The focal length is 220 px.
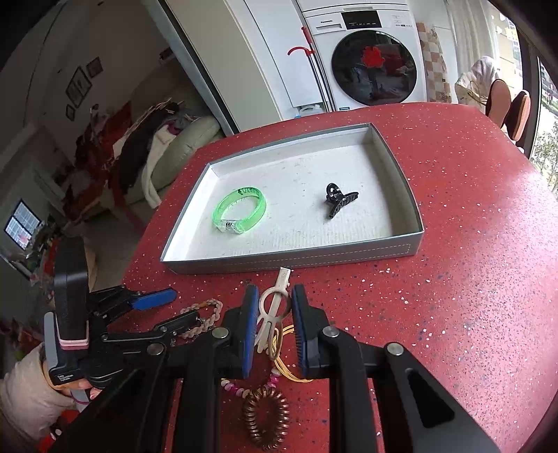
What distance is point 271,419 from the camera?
131 millimetres

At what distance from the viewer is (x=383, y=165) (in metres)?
0.245

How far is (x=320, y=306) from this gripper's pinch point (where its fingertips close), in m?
0.069

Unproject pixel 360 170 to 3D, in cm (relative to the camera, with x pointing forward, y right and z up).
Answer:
(25.8, 11.6, 9.0)

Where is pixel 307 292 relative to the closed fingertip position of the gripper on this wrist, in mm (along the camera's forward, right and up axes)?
(64, 31, -14)

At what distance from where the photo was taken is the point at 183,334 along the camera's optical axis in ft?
0.621

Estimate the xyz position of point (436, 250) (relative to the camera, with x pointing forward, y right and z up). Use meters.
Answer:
(0.162, 0.157, -0.012)

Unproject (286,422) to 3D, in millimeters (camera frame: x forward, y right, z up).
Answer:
(123, 11, -145)

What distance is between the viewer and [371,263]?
18.4 centimetres

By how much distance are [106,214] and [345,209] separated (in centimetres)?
321.2

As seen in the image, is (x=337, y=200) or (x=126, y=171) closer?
(x=337, y=200)

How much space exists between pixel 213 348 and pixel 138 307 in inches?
8.12

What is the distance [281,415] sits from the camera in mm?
123

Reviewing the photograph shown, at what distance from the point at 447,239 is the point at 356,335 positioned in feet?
0.433

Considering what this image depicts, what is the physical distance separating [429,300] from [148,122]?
138.5 cm

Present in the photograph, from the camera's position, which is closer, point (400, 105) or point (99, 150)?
point (400, 105)

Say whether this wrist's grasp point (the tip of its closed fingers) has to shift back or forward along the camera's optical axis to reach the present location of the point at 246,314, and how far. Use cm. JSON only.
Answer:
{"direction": "back", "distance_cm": 4.2}

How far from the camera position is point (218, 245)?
0.269 metres

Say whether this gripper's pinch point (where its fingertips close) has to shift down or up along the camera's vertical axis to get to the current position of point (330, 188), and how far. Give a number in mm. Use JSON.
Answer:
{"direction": "up", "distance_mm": 91}

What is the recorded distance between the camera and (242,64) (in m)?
0.745

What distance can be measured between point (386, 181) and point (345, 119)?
21.7cm

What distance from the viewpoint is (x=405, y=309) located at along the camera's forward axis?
0.147m

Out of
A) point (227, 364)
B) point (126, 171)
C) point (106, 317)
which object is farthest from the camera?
point (126, 171)

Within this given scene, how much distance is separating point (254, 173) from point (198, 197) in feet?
0.327

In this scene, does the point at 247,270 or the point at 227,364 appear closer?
the point at 227,364

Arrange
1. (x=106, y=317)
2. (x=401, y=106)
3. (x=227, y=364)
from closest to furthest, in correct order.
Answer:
(x=227, y=364) → (x=106, y=317) → (x=401, y=106)

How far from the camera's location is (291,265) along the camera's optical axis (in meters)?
0.203
